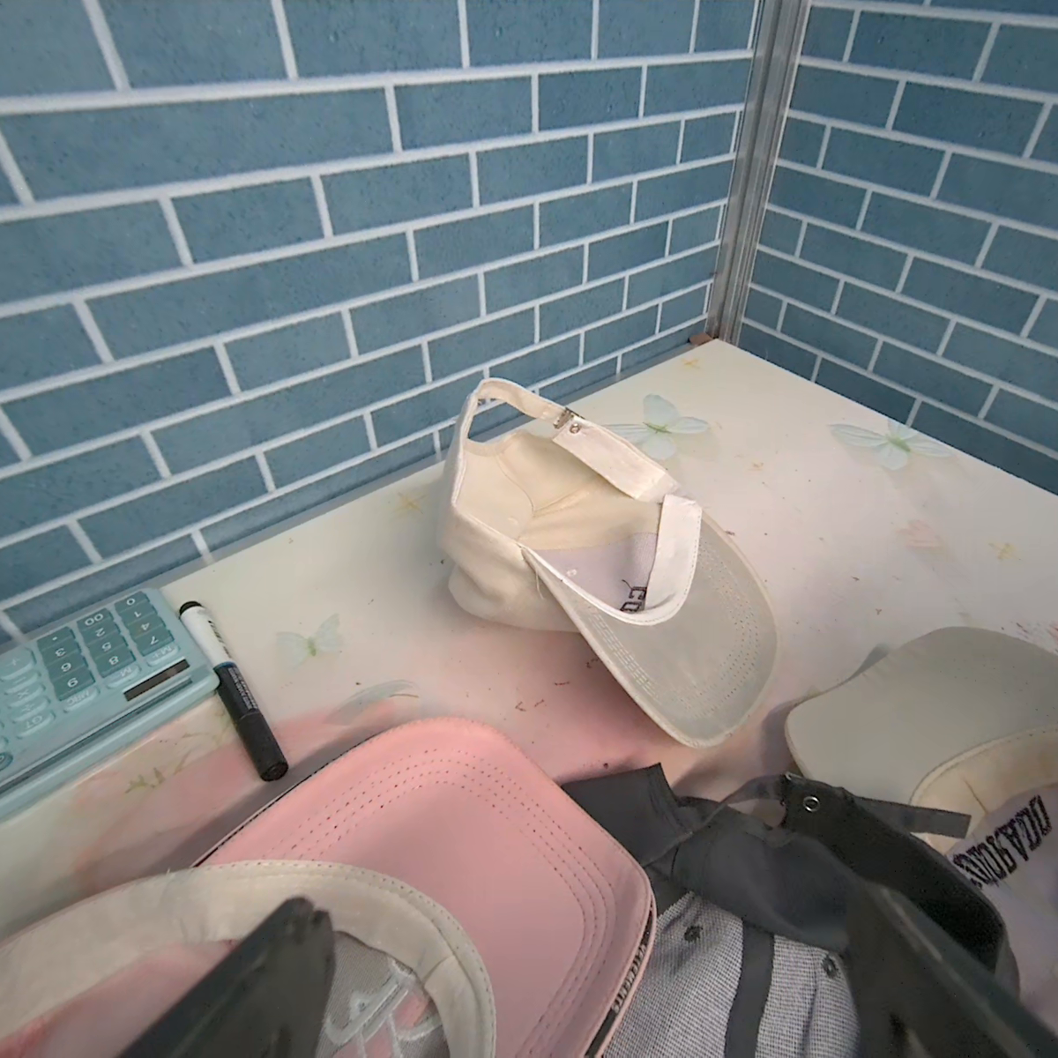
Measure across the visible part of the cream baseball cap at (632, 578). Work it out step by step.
True size: about 23.6 cm
Edge pixels: (447, 464), (773, 665)
Size in pixels = sqrt((773 - 447)^2 + (665 - 464)^2) = 383 px
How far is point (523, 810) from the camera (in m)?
0.287
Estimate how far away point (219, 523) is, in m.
0.461
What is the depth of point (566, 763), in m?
0.340
